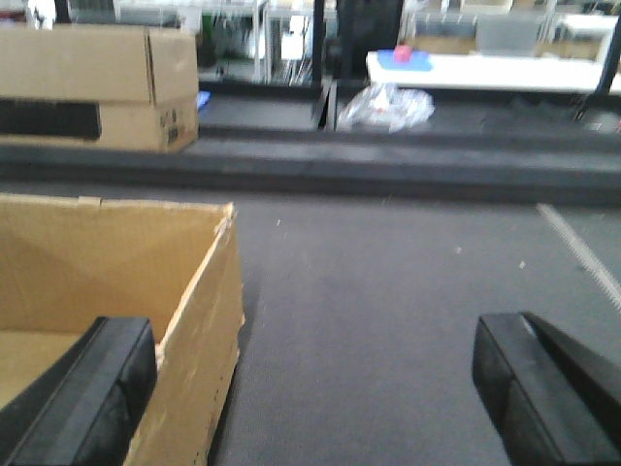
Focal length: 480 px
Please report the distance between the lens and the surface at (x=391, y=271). Somewhere near 75.6 cm.
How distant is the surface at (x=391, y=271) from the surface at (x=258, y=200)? roughly 34.2 cm
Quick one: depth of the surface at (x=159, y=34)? 91.3 cm or so.
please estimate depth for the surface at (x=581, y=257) Maybe 80.3 cm.
